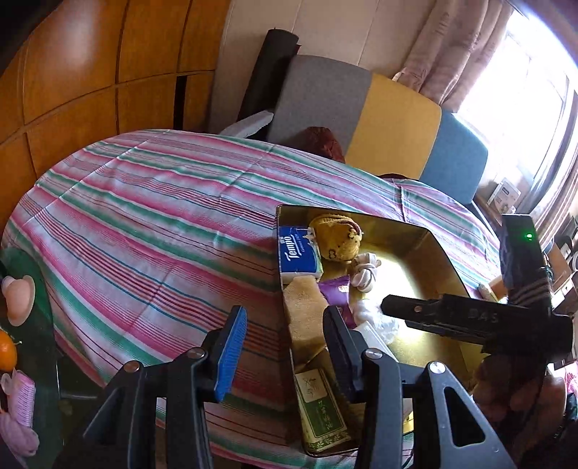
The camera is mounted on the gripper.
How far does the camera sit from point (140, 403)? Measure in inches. Around 1.8 in.
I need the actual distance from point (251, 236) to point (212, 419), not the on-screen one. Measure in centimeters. roughly 23.2 cm
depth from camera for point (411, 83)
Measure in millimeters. Maybe 768 mm.
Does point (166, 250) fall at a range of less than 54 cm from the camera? yes
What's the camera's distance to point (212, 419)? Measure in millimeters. It's about 144 mm away.
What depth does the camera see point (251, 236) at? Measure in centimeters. The camera is 30.6 cm from point (251, 236).
